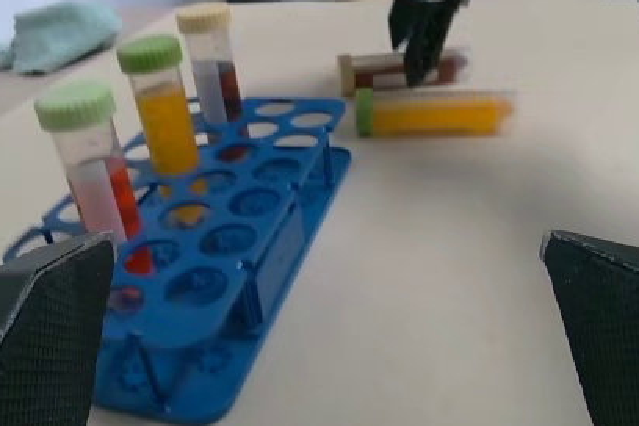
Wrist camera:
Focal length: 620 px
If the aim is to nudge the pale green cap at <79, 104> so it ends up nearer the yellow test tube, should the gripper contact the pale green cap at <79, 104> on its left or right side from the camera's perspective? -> left
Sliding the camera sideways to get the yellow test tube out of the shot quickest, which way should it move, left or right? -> left
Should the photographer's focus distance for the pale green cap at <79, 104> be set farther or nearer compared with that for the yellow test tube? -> nearer
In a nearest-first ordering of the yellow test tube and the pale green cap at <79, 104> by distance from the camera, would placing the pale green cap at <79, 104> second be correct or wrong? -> wrong
